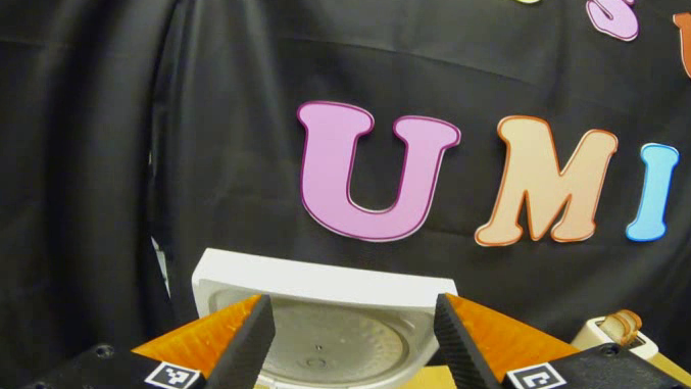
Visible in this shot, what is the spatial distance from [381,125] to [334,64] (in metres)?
0.16

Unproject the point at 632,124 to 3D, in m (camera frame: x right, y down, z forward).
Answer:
(0.652, -0.154, 0.513)

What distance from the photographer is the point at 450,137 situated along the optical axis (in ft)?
1.82

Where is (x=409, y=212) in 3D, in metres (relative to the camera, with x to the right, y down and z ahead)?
(0.120, 0.041, 0.604)

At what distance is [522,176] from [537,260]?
23.6 centimetres

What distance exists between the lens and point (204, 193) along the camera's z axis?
571mm

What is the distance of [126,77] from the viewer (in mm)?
420

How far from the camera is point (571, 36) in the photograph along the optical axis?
482mm

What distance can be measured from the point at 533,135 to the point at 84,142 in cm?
78.7

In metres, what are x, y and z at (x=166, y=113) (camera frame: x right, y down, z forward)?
(-0.326, -0.154, 0.511)

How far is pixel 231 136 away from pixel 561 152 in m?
0.65

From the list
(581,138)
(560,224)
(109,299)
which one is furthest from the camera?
(560,224)

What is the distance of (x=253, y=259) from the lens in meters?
0.24

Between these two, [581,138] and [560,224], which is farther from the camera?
[560,224]

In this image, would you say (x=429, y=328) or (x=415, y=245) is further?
(x=415, y=245)

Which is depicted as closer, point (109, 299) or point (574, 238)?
point (109, 299)

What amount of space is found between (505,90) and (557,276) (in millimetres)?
500

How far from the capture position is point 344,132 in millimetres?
581

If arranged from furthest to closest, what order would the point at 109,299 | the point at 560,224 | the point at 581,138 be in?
the point at 560,224, the point at 581,138, the point at 109,299

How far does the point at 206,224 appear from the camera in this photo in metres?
0.59

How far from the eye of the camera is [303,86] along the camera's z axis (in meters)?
0.57

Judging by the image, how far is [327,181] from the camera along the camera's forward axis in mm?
605

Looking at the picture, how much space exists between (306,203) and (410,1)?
48.7 cm
